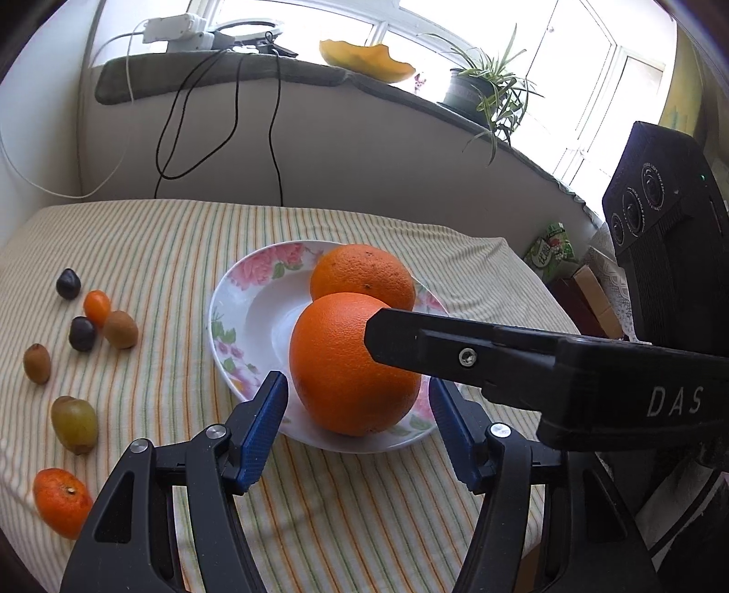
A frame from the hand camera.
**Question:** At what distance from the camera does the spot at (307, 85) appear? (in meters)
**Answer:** 0.336 m

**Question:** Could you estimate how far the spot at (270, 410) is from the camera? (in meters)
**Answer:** 0.092 m

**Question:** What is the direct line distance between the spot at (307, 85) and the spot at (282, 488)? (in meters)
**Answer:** 0.480 m

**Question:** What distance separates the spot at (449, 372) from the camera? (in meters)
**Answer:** 0.071 m

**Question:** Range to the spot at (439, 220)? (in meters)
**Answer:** 0.619 m

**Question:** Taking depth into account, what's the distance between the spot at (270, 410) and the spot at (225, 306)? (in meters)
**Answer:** 0.095 m

